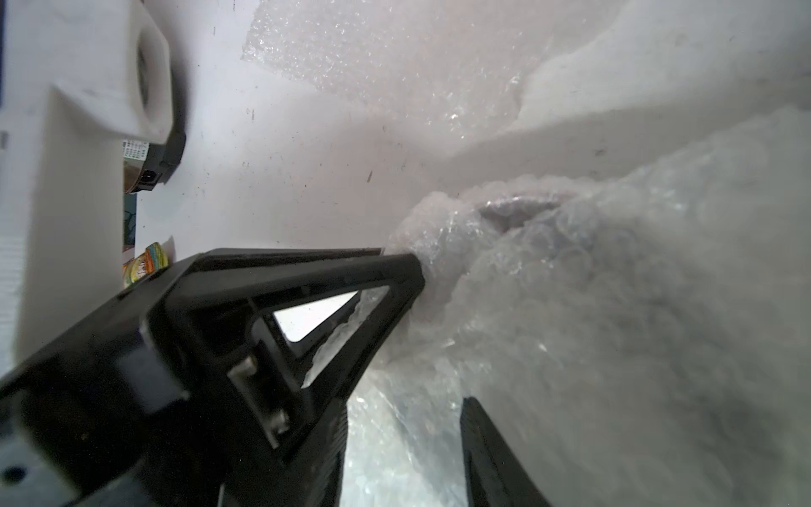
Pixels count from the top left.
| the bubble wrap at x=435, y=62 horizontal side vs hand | Right. |
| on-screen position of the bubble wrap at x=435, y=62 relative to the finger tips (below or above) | Above. |
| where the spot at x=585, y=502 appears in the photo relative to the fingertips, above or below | Below. |
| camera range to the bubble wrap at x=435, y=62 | 17.4 centimetres. |
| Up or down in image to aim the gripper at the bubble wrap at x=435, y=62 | Up. |
